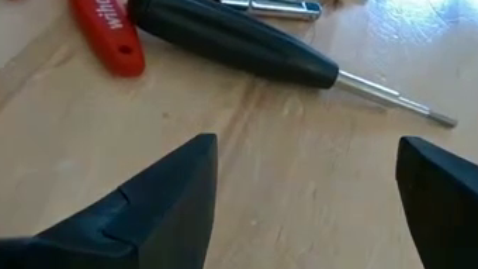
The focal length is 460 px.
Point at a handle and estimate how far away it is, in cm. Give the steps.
Pixel: (193, 23)
Endpoints: (222, 64), (242, 15)
Size in the image = sqrt((242 - 222)**2 + (64 - 15)**2) = 53 px
Physical size ~ 2.9 cm
Depth = focal length * physical size / size in the image = 460 * 2.9 / 53 = 25.2 cm
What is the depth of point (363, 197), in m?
0.228
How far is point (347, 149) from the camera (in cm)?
24.4
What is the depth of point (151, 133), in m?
0.219
